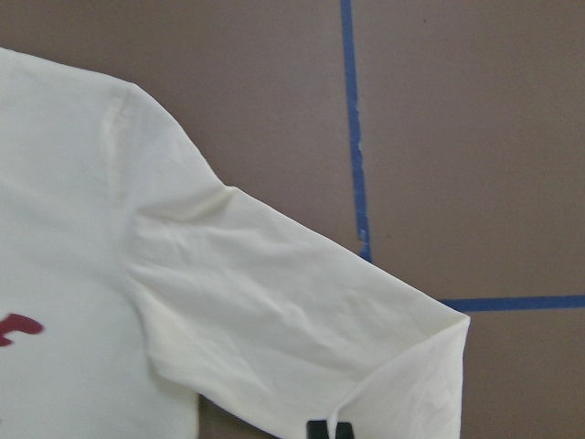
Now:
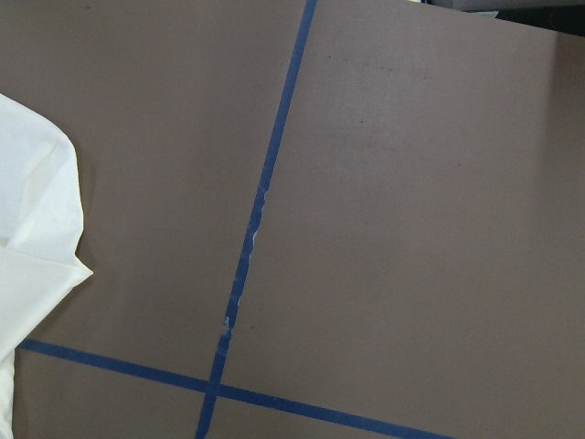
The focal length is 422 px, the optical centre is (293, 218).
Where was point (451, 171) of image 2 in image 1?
[525, 49]
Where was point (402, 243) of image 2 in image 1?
[506, 122]
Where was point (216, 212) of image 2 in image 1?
[314, 133]
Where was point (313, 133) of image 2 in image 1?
[386, 40]
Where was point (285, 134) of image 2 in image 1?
[359, 47]
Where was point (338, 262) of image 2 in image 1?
[452, 152]
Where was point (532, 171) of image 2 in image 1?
out of view
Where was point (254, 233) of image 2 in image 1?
[360, 144]
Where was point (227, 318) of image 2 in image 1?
[359, 233]
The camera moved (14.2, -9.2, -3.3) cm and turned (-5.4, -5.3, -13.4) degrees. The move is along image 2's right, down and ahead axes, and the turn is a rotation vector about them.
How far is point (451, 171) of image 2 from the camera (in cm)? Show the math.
Same point in image 1: (525, 49)
Lens distortion: small
Corrected for the turn = (525, 49) rotated by (5.4, 5.3, 13.4) degrees = (631, 59)
Parallax in x = 631 − 451 = 180 px
Pixels from centre = 631 − 293 = 338 px
Depth = (focal length × move right − pixels from centre × move ahead) ÷ parallax = (422 × 14.2 − 338 × (-3.3)) ÷ 180 = (5992.4 − (-1115.4)) ÷ 180 = 7107.8 ÷ 180 = 39.5 cm
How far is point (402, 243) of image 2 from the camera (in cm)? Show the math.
Same point in image 1: (506, 122)
Lens distortion: small
Corrected for the turn = (506, 122) rotated by (5.4, 5.3, 13.4) degrees = (586, 134)
Parallax in x = 586 − 402 = 184 px
Pixels from centre = 586 − 293 = 293 px
Depth = (focal length × move right − pixels from centre × move ahead) ÷ parallax = (422 × 14.2 − 293 × (-3.3)) ÷ 184 = (5992.4 − (-966.9)) ÷ 184 = 6959.3 ÷ 184 = 37.8 cm
